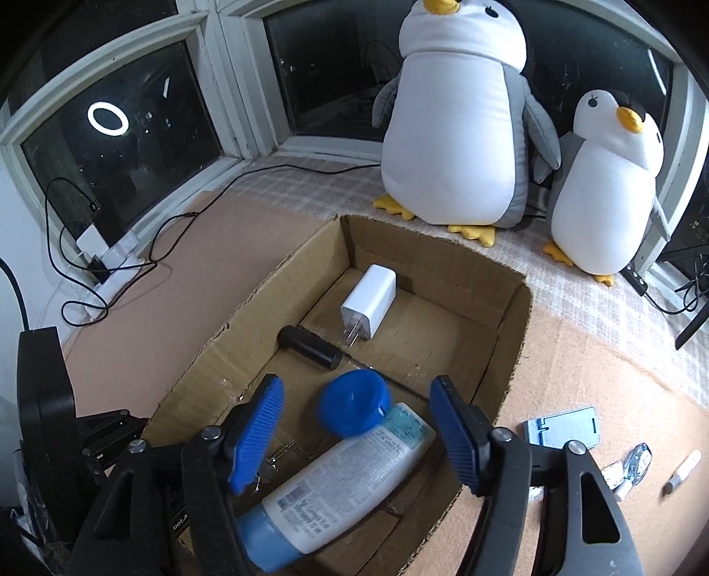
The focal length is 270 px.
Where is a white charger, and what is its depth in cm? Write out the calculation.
Location: (368, 301)
Endpoints: (346, 338), (388, 268)
Size in pixels = √((388 - 346)² + (338 - 268)²) = 82 px
Actual size ≈ 6.3 cm
Depth = focal length · actual size / size in pixels = 270 · 6.3 / 82 = 20.7 cm
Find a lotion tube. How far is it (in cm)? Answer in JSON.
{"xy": [336, 478], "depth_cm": 13.4}
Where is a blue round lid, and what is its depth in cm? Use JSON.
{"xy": [354, 407], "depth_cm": 16.5}
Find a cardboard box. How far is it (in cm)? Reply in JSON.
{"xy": [516, 318], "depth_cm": 16.4}
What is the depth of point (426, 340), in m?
0.209
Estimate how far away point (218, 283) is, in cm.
28.5
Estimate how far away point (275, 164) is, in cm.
45.8
